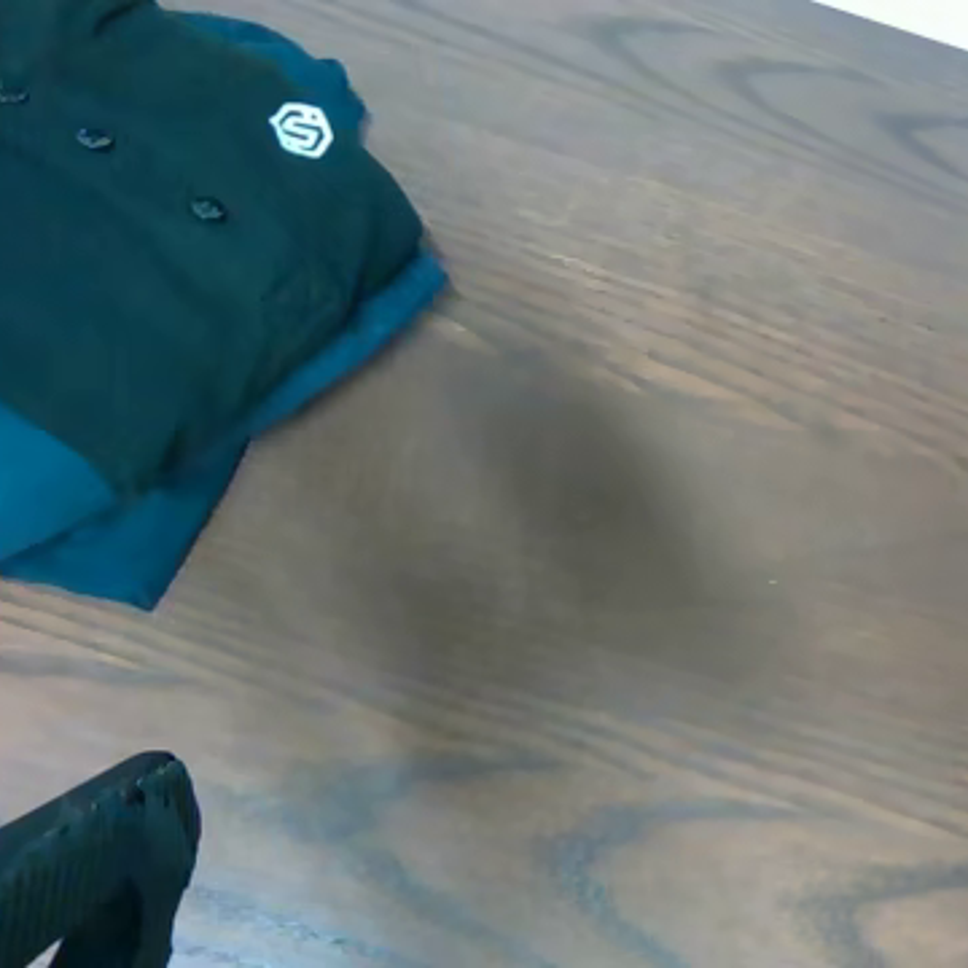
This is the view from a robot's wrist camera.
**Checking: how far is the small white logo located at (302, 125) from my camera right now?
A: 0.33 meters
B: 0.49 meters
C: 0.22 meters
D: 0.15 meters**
A

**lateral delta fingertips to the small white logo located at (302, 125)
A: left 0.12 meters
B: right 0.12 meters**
A

